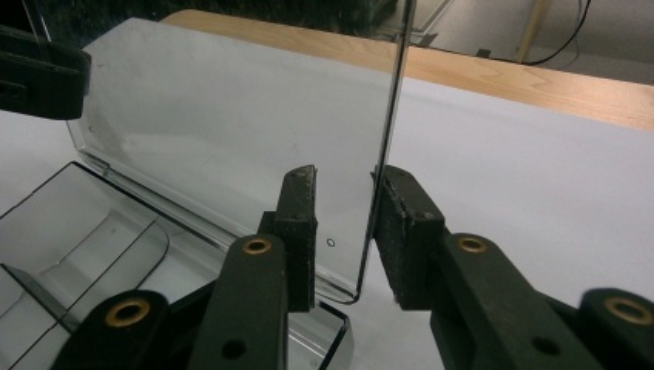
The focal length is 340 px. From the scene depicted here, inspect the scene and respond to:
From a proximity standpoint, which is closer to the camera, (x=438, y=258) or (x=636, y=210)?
(x=438, y=258)

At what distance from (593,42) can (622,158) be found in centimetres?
148.0

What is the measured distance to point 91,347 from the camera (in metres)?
0.05

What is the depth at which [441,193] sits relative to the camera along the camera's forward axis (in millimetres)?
196

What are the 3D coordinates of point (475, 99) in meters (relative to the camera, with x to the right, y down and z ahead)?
(0.108, -0.062, 0.242)

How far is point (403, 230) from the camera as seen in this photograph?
0.247ft

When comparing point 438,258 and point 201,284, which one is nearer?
point 438,258

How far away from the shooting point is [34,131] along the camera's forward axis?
301 mm

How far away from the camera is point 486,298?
0.06 meters

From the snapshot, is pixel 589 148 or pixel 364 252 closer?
pixel 364 252

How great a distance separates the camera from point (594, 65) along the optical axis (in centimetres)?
119.9

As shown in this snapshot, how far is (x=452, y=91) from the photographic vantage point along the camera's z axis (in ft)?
0.82

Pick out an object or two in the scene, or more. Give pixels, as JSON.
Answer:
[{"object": "lid", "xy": [232, 131]}]

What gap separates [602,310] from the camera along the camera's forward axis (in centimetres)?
5.7

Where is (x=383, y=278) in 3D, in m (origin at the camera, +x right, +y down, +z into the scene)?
(0.029, 0.047, 0.169)

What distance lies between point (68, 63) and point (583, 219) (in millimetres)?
272

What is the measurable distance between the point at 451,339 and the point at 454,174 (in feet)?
0.48

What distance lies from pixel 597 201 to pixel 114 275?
25.5 cm
